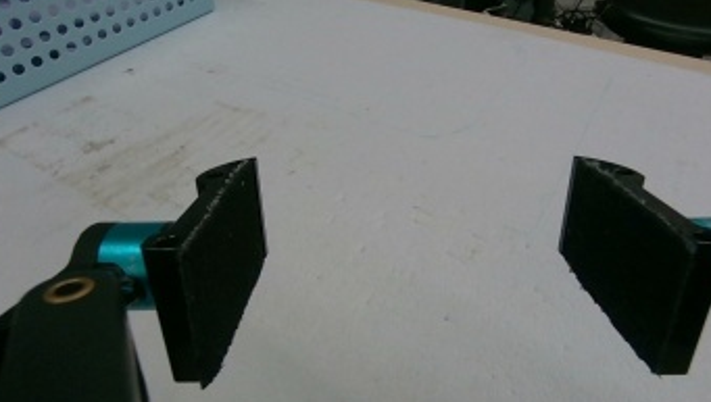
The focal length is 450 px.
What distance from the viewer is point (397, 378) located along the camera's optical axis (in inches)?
7.44

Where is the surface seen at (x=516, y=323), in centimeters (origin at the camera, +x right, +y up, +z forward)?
(7.4, -5.7, 20.4)

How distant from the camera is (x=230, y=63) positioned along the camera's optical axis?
0.413 m

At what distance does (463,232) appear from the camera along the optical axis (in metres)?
0.248

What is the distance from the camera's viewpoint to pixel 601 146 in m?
0.296

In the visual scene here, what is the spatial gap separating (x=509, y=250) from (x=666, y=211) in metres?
0.159

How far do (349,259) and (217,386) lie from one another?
8.6 centimetres

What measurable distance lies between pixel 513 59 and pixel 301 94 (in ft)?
0.614

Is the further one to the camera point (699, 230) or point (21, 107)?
point (21, 107)

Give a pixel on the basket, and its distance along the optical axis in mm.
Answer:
[63,13], 389 mm

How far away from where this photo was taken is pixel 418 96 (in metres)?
0.354

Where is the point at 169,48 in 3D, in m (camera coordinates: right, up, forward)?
(-0.177, 0.146, 0.444)

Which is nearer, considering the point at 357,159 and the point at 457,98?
the point at 357,159

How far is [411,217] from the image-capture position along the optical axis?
0.258 meters

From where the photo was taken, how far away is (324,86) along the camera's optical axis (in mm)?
375

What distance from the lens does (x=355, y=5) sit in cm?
50.3

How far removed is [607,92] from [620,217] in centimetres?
30.7

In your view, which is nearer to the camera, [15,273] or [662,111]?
[15,273]
